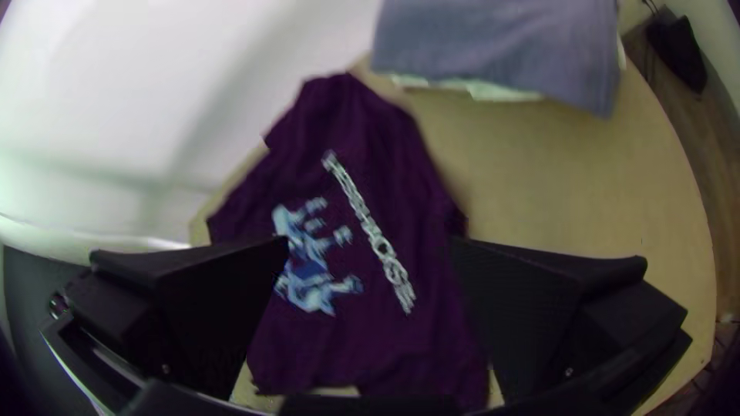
Seen from the camera, the spot at (192, 125) lies further off than the spot at (487, 48) by about 29.3 cm.
Along the camera's viewing axis, the spot at (364, 168) is 38.2 cm out.
When the spot at (558, 107) and the spot at (277, 368) are compared by distance to the camera, the closer is the spot at (558, 107).
Going straight from the spot at (443, 27) to the spot at (558, 107) covers 17.4 cm.
The spot at (443, 27) sits 27.3 cm from the camera.
The estimated depth of the spot at (185, 57) from the camera is 38.2 cm.
Taking depth into account, the spot at (364, 168) and the spot at (277, 368) are 46.9 cm apart.
The distance separating the spot at (192, 125) and the spot at (487, 48) is roughly 64.1 cm.
